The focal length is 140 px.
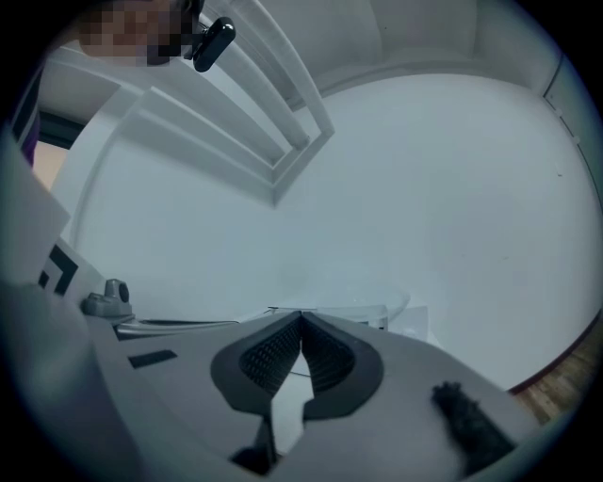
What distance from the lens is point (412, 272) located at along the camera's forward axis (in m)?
0.56

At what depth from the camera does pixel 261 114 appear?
0.77 metres

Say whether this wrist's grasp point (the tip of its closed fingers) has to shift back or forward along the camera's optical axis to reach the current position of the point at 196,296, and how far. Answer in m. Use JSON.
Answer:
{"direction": "forward", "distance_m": 0.348}

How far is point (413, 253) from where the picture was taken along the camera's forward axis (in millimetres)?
574

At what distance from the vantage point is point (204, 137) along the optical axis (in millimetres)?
553

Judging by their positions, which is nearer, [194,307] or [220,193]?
[194,307]

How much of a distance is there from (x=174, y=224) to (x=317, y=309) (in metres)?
0.58

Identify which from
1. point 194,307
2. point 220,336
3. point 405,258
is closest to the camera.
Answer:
point 220,336

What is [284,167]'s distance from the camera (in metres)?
1.02

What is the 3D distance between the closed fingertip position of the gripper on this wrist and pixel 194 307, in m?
0.56

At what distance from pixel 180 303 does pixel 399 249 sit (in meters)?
0.95

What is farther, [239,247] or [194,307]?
[239,247]

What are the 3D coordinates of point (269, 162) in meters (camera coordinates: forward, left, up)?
(1.059, 0.264, 0.638)

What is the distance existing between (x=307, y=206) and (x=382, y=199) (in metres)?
0.44

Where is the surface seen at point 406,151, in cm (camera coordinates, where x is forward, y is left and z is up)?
(62.2, -59.0, 50.9)

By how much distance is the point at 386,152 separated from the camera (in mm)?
678

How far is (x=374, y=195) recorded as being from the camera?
0.69 metres

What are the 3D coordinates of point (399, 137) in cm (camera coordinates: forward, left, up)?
(64.4, -57.6, 61.5)

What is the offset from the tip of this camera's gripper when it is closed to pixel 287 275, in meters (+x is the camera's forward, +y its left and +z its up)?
(0.777, 0.085, -0.167)

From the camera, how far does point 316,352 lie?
82 millimetres

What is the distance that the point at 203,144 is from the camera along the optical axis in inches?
21.47

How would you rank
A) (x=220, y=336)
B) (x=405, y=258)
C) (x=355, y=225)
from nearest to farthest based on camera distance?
1. (x=220, y=336)
2. (x=405, y=258)
3. (x=355, y=225)

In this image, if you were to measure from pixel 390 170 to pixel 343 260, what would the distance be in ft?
1.84

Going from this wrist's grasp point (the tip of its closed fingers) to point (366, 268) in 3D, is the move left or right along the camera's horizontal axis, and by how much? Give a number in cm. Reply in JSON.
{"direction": "right", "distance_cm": 32.7}

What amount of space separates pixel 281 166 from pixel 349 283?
96.7 cm

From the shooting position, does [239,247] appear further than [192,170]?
Yes

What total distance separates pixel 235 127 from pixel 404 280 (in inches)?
50.94
